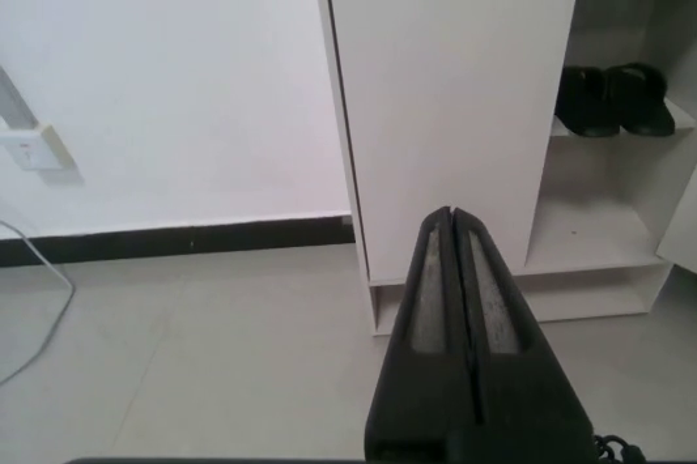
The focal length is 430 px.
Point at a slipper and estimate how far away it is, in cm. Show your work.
Position in the image: (637, 86)
Opposite edges: (611, 107), (665, 96)
Apparent size = √((665 - 611)² + (107 - 96)²) = 55 px
Actual size ≈ 6.8 cm
Depth = focal length · actual size / apparent size = 430 · 6.8 / 55 = 53.2 cm
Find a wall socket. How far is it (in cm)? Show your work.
Position in the image: (35, 148)
Opposite edges: (35, 128), (37, 170)
Apparent size = √((37 - 35)² + (170 - 128)²) = 42 px
Actual size ≈ 6.6 cm
Depth = focal length · actual size / apparent size = 430 · 6.6 / 42 = 67.6 cm
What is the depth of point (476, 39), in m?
0.383
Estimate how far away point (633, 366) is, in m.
0.612
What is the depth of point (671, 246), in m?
0.564
